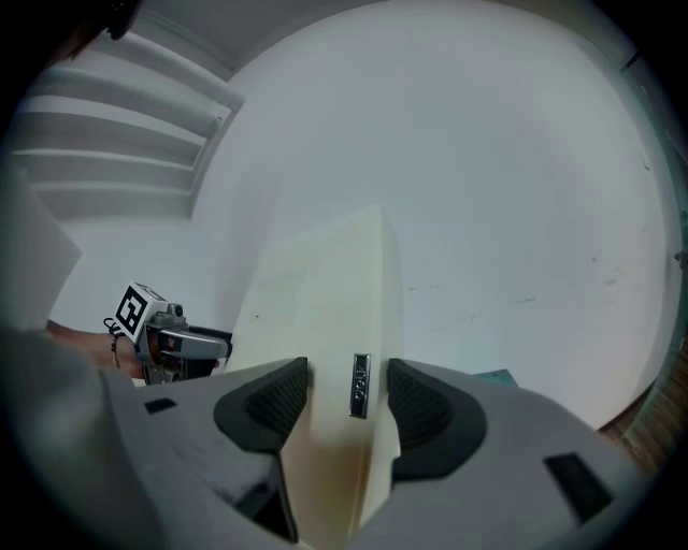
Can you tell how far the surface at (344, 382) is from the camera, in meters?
I'd say 0.099 m.
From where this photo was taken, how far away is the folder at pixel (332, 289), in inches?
About 5.1 in from the camera.
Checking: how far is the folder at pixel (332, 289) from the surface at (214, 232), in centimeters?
Around 76.1 cm.
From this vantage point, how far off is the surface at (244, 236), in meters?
Roughly 0.521 m from the viewpoint.
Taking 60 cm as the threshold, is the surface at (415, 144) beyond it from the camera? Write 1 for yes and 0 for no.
0
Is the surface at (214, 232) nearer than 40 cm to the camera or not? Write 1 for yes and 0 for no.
0
